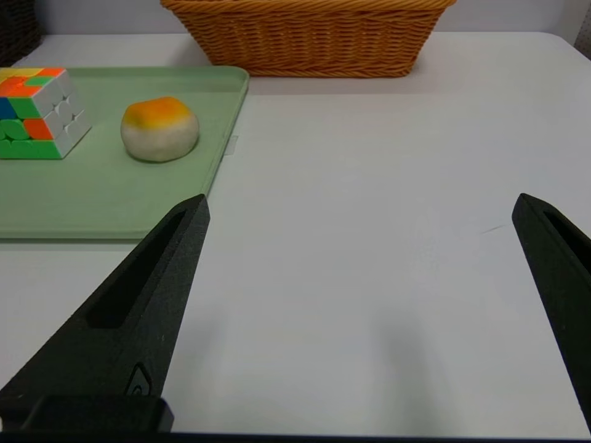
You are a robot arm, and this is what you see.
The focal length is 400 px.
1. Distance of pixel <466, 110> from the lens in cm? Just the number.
38.5
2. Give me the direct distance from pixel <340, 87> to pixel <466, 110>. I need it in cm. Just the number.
13.7
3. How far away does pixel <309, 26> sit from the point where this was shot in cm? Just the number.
39.8
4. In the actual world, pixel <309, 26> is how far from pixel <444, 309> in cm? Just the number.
31.1
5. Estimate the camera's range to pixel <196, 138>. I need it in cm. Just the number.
34.6
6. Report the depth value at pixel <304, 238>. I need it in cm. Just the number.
26.6
